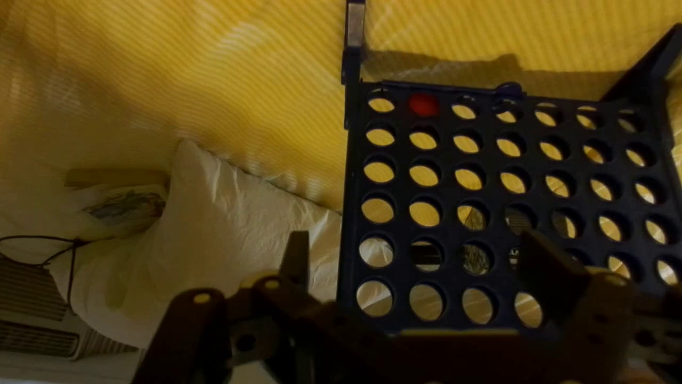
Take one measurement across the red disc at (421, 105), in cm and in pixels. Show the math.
Physical span ~ 2.5 cm
Edges: (408, 105), (438, 105)
Span in the image = 438 - 408 = 30 px
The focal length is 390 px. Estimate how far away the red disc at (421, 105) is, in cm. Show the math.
Distance = focal length * physical span / span in the image = 390 * 2.5 / 30 = 32.5 cm
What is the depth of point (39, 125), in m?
0.46
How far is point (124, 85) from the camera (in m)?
0.39
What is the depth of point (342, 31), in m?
0.33
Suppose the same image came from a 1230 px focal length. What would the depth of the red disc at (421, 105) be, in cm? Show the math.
Distance = focal length * physical span / span in the image = 1230 * 2.5 / 30 = 102.5 cm
